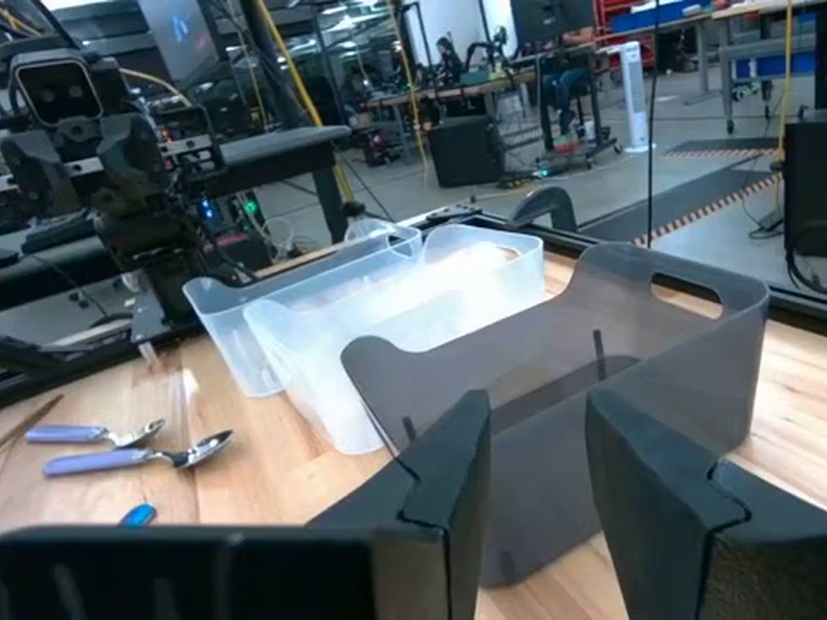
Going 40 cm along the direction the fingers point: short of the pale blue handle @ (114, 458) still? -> Nope
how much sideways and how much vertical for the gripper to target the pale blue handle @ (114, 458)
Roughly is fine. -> 28 cm left and 18 cm down
